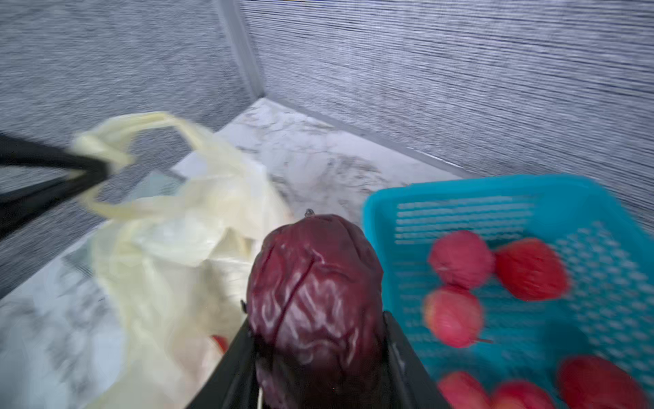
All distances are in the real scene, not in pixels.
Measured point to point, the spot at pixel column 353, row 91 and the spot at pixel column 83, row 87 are 50.9 centimetres apart.
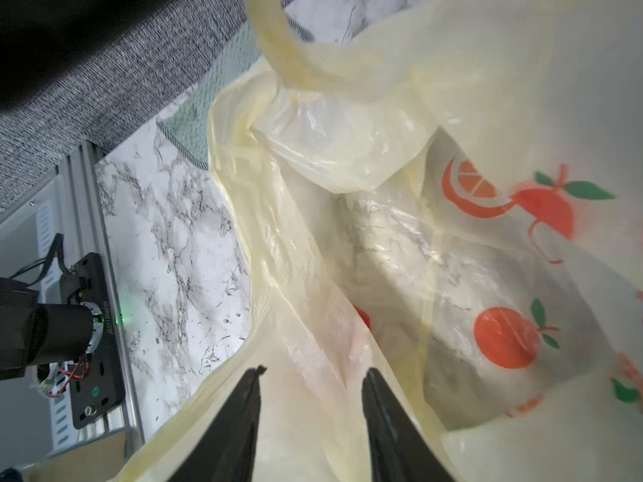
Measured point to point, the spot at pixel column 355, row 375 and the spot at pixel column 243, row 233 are 12.3 centimetres apart.
